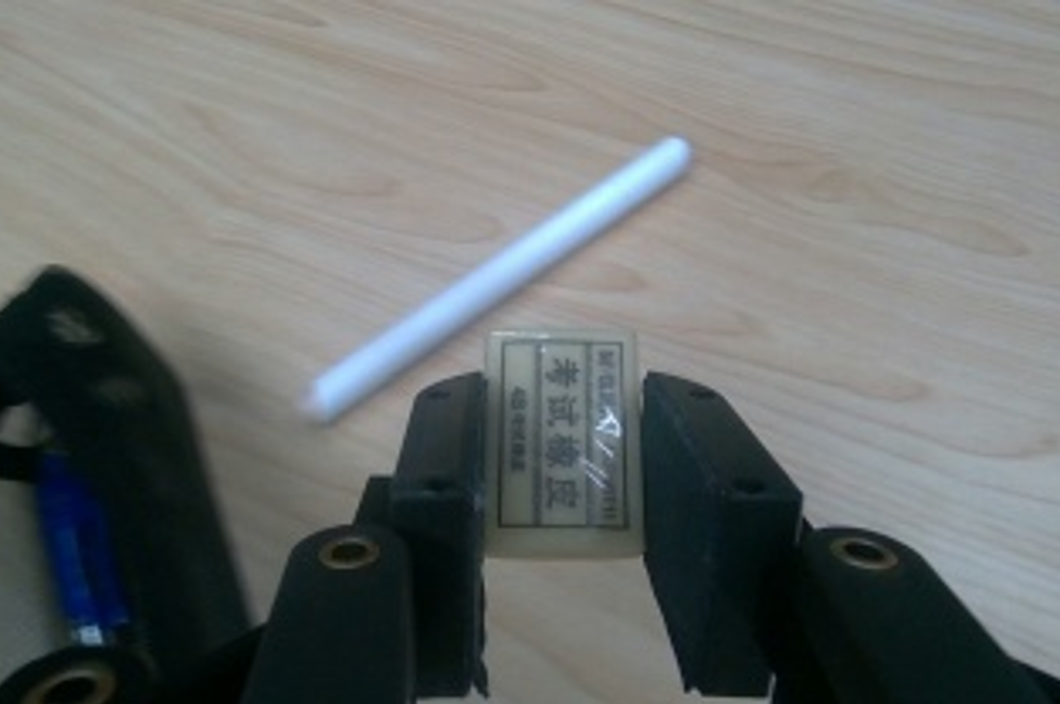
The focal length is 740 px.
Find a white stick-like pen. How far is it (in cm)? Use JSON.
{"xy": [367, 367], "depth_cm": 21.3}
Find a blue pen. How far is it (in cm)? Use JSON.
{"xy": [69, 512], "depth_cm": 20.6}
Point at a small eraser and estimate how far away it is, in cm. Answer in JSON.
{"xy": [563, 404], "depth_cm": 10.7}
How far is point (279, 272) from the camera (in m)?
0.24
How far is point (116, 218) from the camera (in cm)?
26.2
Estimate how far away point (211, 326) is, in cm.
23.7
